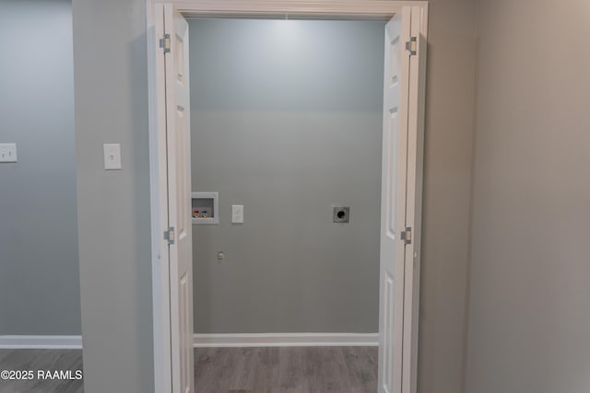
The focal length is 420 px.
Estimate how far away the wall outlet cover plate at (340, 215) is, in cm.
319.9
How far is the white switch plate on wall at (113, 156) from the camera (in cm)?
211.5
